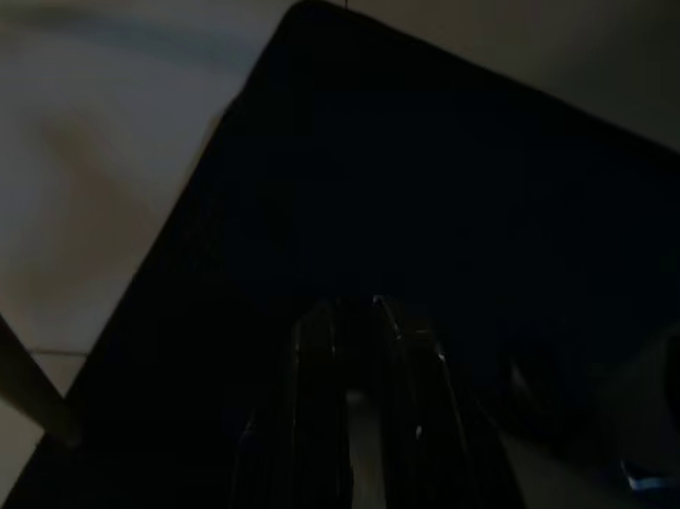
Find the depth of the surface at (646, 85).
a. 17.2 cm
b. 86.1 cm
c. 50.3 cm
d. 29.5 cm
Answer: b.
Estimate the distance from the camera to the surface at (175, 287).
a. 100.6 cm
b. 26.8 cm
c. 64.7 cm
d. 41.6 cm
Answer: c.
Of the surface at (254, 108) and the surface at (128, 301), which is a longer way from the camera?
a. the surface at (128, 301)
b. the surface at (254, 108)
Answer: b.
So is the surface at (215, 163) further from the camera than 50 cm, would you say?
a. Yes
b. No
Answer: a.
